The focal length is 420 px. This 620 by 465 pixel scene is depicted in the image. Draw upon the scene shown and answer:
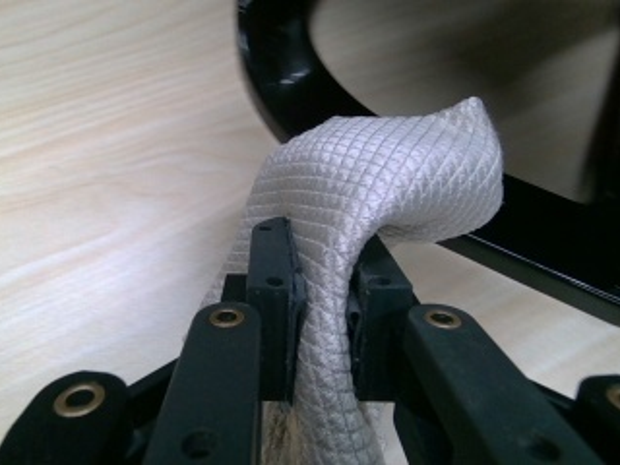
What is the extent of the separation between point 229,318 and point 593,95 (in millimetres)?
238

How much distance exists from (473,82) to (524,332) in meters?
0.131

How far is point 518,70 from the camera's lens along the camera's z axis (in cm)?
23.3

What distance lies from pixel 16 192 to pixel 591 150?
0.873 feet

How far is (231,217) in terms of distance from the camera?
17.7 cm

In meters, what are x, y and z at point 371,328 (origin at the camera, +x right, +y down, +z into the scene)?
(0.011, 0.018, 0.081)

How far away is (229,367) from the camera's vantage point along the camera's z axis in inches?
2.35

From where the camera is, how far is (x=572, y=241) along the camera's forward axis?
0.589 ft

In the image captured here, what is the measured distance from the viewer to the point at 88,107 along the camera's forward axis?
0.198 m

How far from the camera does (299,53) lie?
0.218 m

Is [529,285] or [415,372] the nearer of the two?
[415,372]

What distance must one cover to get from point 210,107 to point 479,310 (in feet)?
0.497

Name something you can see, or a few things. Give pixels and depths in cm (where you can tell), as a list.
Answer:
- tray (483, 233)
- white cloth (367, 223): 9.1 cm

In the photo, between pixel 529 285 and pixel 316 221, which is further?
pixel 529 285

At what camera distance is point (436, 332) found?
7.1cm

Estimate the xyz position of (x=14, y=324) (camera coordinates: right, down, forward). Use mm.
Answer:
(-111, 35, 148)

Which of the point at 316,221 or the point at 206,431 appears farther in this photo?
the point at 316,221

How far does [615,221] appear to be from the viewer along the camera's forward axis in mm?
186
